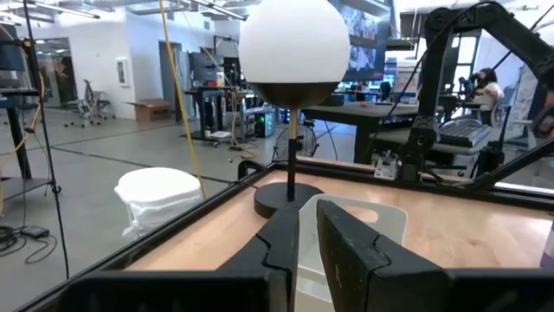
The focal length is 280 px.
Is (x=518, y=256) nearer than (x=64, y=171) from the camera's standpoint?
Yes

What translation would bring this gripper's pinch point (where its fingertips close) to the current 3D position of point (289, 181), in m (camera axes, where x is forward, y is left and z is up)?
(0.463, -0.011, -0.026)

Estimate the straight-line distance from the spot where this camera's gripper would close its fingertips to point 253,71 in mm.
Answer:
391

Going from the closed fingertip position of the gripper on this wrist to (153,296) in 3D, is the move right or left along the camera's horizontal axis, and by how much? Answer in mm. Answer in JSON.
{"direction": "left", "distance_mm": 26}

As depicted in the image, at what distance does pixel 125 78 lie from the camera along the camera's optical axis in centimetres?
582.8

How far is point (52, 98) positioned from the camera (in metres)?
5.732

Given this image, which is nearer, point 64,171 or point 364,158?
point 364,158

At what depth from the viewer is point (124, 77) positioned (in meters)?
5.825

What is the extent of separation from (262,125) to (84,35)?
4147mm

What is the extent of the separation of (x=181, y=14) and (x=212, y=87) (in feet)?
6.424

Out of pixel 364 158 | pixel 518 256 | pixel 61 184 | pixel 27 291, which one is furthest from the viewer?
pixel 61 184

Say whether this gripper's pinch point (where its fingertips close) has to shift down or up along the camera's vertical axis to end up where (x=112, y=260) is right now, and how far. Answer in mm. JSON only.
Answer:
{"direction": "down", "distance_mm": 118}

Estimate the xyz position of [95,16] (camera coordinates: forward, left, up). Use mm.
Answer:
(5458, 3610, 2817)

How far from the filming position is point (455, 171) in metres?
0.915

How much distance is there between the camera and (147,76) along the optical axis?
19.691ft

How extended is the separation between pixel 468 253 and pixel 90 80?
7.111 meters

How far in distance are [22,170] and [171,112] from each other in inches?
148.93

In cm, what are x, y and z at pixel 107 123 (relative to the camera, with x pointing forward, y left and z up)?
(572.4, 352.3, 73.7)

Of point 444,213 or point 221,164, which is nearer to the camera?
point 444,213

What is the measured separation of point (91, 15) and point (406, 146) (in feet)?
22.334

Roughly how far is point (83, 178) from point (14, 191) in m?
0.679

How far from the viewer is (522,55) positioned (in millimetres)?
537

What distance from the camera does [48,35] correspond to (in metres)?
5.533

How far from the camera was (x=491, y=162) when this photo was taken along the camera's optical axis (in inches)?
28.42

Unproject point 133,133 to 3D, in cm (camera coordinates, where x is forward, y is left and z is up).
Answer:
(515.6, 268.6, 47.0)

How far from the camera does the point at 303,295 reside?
27.4 centimetres

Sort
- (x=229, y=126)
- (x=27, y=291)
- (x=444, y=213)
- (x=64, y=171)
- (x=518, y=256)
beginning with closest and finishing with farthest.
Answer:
(x=518, y=256), (x=444, y=213), (x=27, y=291), (x=64, y=171), (x=229, y=126)
